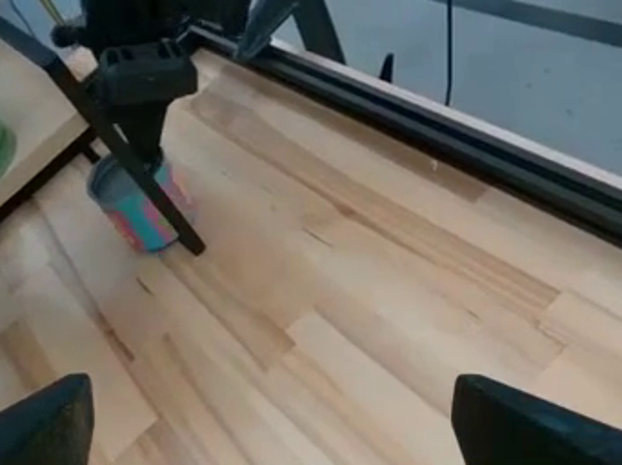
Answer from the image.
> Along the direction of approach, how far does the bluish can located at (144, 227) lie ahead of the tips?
Looks like 33 centimetres.
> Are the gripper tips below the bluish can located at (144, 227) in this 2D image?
Yes.
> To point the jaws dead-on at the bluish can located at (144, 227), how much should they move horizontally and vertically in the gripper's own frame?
Move the gripper 7 centimetres to the left and 5 centimetres down.
